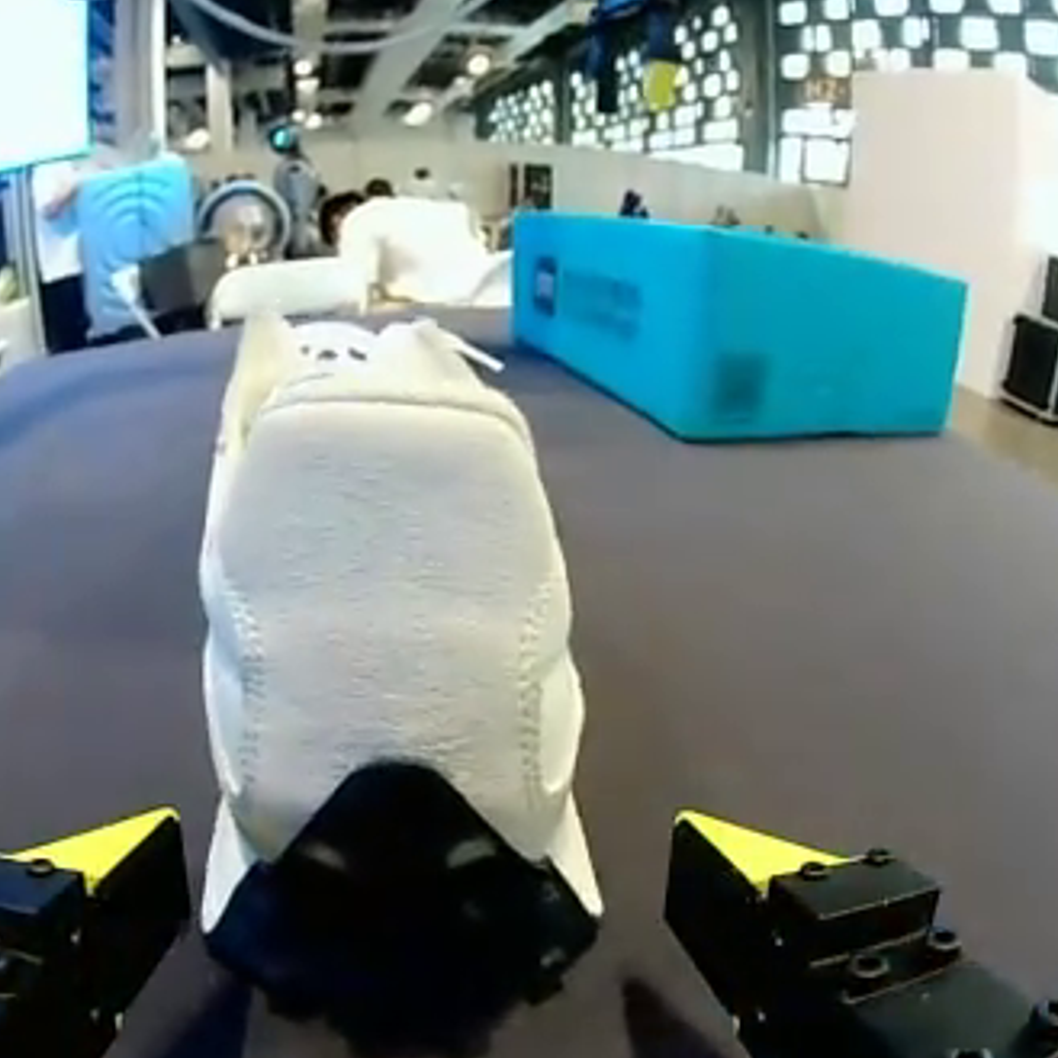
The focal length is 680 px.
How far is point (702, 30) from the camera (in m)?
4.86
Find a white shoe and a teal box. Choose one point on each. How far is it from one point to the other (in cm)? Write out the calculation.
White shoe: at (381, 561), depth: about 8.3 cm
Teal box: at (725, 332), depth: about 37.8 cm
Difference in the image plane: about 24.5 cm
Depth difference = 37.8 - 8.3 = 29.5 cm
Distance = sqrt(difference in the image plane^2 + depth difference^2) = sqrt(24.5^2 + 29.5^2) = 38.3 cm
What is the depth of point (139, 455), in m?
0.42
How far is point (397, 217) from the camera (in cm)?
216.1
